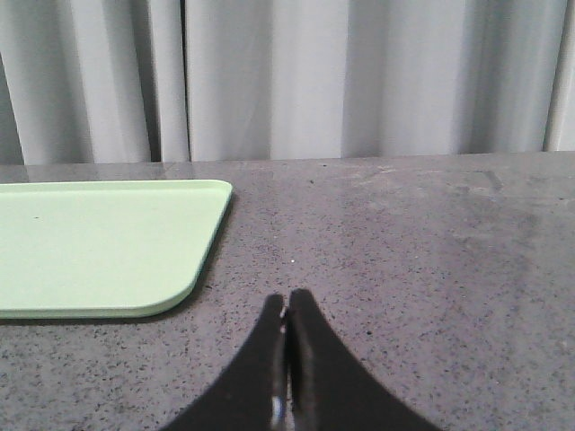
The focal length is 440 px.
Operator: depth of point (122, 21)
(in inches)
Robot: Somewhere near 24 in.
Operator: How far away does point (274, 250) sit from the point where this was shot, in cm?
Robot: Depth: 39 cm.
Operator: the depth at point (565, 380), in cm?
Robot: 24 cm, roughly.
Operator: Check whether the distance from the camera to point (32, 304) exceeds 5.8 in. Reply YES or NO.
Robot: YES.
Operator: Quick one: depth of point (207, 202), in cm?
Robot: Somewhere near 49 cm.
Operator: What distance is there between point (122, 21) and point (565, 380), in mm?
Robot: Straight line: 627 mm.
